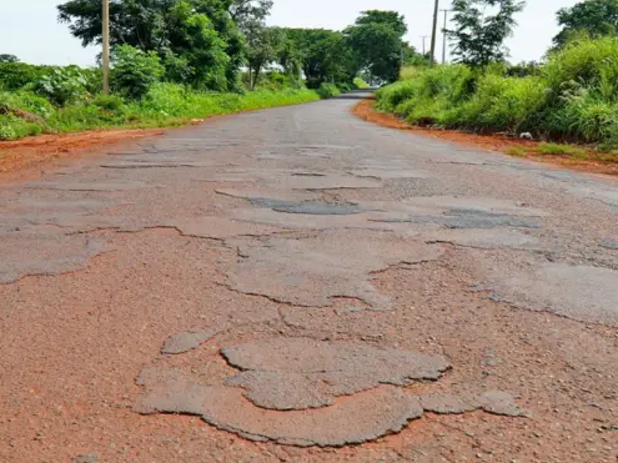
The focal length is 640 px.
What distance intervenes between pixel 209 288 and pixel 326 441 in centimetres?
157

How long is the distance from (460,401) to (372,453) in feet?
1.58

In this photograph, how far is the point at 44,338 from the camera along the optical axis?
2.81 m

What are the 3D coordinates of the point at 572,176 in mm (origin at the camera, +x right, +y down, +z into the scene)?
(3264, -682, 8014)

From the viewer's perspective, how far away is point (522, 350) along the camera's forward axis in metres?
2.75

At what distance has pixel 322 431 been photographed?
6.96 ft

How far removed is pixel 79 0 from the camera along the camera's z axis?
32.5 metres

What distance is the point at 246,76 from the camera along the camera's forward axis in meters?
43.2

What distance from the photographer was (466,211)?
552cm

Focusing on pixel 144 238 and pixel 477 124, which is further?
pixel 477 124

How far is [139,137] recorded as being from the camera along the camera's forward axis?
1246cm

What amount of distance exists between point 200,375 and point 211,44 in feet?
89.4

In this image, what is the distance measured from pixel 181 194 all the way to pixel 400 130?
37.8ft

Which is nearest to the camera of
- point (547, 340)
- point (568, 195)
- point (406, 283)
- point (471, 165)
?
point (547, 340)

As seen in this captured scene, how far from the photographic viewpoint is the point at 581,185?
23.8 ft

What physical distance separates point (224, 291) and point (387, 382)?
1.26 m

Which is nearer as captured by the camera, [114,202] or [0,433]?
[0,433]

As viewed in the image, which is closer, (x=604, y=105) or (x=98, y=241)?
(x=98, y=241)

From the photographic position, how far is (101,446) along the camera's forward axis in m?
2.03

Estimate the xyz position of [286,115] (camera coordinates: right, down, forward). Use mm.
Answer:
(-835, -4307, 23765)

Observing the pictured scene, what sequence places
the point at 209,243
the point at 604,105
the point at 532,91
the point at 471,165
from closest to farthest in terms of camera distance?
1. the point at 209,243
2. the point at 471,165
3. the point at 604,105
4. the point at 532,91

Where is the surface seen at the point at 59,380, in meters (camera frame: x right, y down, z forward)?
(-0.95, 0.57, 2.44)

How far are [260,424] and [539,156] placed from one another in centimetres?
955
